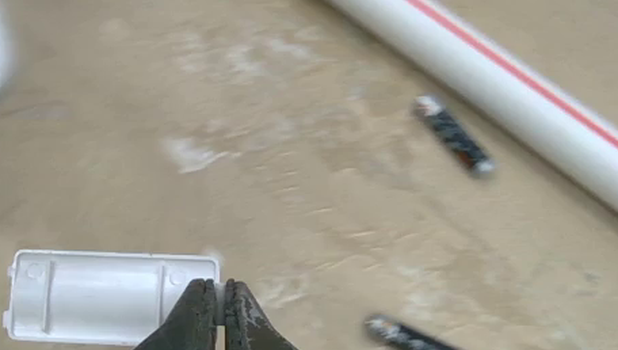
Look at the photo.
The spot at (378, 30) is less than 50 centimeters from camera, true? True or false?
true
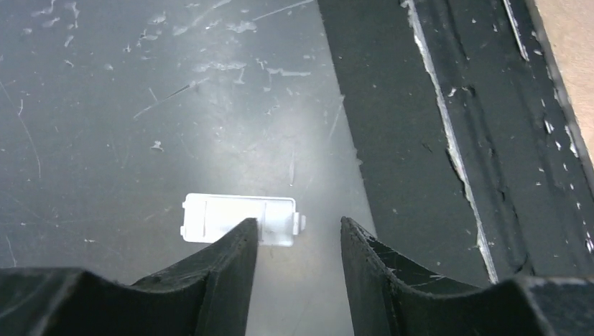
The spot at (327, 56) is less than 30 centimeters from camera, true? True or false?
true
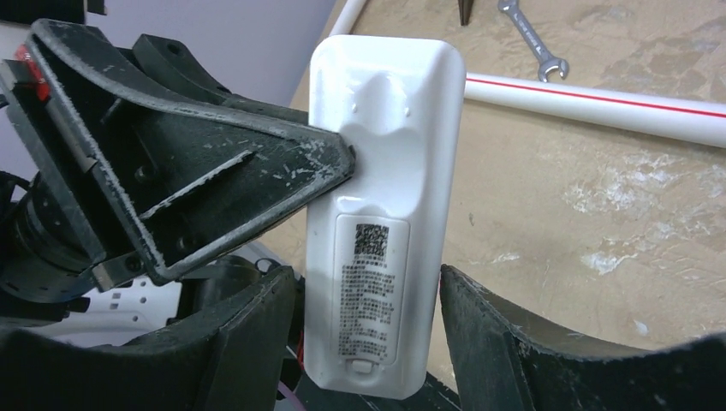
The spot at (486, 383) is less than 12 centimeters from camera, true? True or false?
true
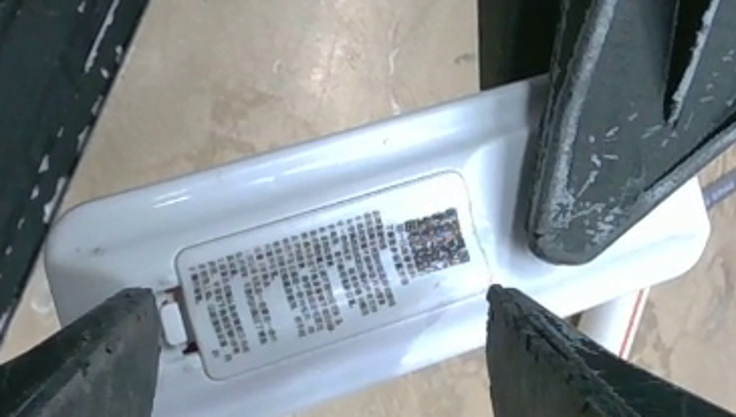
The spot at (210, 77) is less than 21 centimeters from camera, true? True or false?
false
